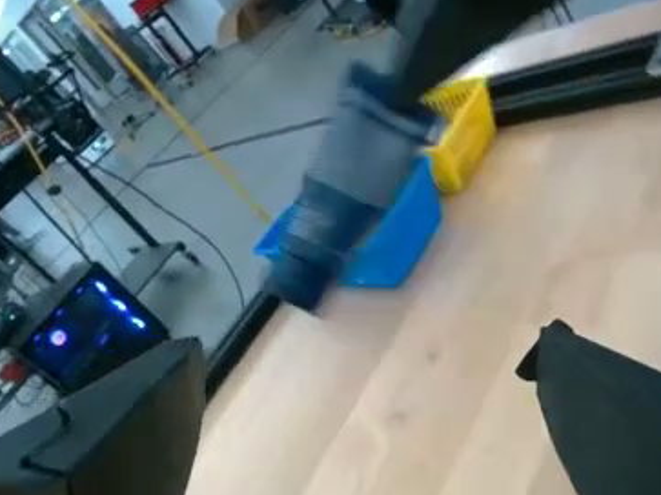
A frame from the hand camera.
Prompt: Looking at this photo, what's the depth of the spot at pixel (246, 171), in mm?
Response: It's about 3709 millimeters away.

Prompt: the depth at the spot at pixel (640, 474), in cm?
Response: The camera is 7.8 centimeters from the spot at pixel (640, 474).

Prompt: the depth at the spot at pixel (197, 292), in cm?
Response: The depth is 281.7 centimeters.

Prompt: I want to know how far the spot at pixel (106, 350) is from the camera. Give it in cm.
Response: About 244.9 centimeters from the camera.

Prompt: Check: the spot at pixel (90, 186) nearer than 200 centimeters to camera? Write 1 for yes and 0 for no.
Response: 0

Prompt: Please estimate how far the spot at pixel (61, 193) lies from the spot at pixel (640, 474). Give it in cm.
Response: Best guess: 289.4 centimeters.

